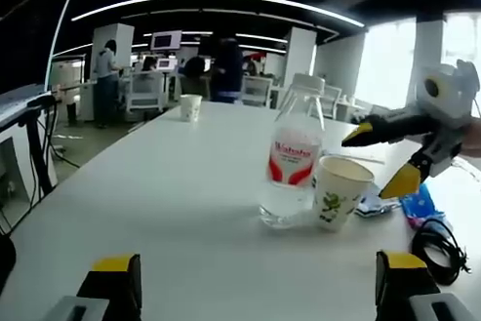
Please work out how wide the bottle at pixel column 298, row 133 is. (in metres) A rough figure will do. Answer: 0.05 m, roughly.
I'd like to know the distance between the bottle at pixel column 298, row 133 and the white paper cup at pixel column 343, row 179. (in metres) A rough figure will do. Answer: Just about 0.08 m.
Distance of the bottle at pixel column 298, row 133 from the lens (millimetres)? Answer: It's 193 mm away.
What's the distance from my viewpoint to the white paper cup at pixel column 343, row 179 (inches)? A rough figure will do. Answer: Approximately 8 in.
